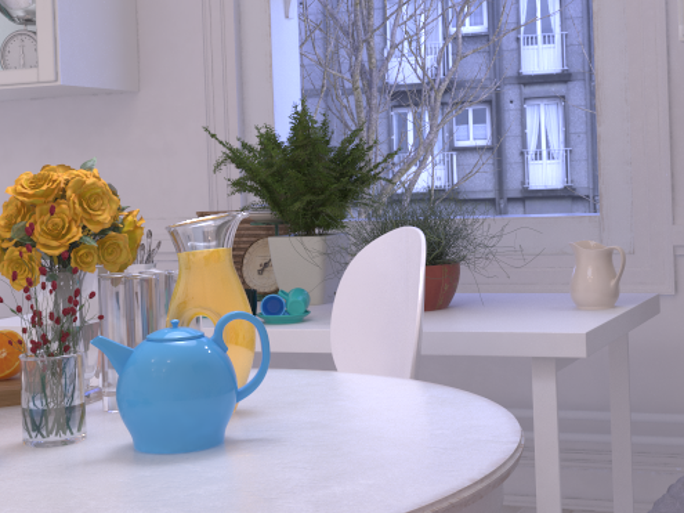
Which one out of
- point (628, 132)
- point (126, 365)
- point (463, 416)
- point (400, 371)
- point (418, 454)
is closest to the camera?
point (418, 454)

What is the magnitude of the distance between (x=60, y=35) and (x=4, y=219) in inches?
78.7

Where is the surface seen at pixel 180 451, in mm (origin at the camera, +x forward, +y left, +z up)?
(1434, 181, -220)

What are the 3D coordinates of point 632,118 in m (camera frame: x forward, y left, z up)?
(3.29, -0.79, 0.38)

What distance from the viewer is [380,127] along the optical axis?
23.8 feet

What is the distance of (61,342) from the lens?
1.57 metres

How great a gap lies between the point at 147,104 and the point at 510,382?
1464mm

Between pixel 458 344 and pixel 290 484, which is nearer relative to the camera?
pixel 290 484

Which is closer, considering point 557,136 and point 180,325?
point 180,325

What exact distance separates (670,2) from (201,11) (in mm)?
1464

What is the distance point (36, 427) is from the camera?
1.51m

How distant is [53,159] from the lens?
4143mm

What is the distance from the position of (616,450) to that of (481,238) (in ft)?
2.58

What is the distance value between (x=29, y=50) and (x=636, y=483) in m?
2.13

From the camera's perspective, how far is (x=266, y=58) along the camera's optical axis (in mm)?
3813

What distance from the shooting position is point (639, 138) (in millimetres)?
3286

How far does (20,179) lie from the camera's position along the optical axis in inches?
67.7

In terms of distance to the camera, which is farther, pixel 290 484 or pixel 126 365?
pixel 126 365

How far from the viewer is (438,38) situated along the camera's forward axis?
7.06 meters

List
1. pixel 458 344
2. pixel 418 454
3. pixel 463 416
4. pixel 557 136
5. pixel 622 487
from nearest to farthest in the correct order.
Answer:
1. pixel 418 454
2. pixel 463 416
3. pixel 458 344
4. pixel 622 487
5. pixel 557 136

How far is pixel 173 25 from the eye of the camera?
12.8 ft

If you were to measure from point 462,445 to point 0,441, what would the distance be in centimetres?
58

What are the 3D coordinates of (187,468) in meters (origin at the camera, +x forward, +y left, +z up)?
(1.36, 0.16, -0.23)
